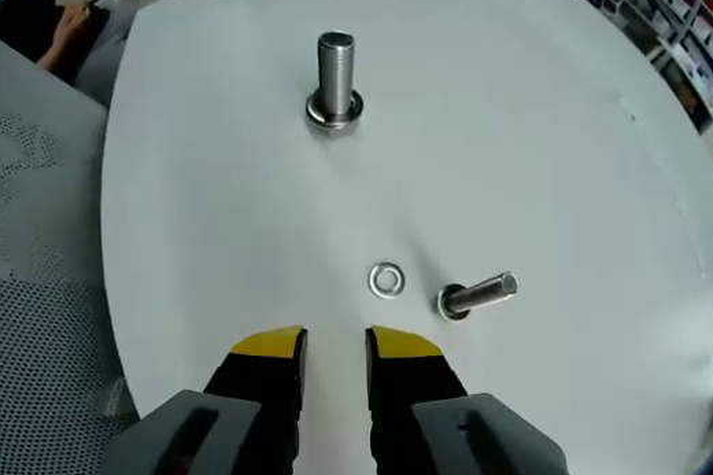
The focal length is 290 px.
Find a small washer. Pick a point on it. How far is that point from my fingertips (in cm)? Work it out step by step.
Where the fingertips would meet: at (350, 317), depth ~ 12.8 cm
Small washer: at (383, 271), depth ~ 14.7 cm
Forward = object depth - fingertip depth = 14.7 - 12.8 = 1.9 cm
Right of the fingertips ~ 1.8 cm
Down from the fingertips ~ -1.8 cm
Distance = sqrt(forward**2 + right**2 + down**2) = sqrt(1.9**2 + 1.8**2 + (-1.8)**2) = 3.2 cm
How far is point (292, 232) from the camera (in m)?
0.158
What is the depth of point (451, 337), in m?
0.130
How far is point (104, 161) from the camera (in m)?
0.185
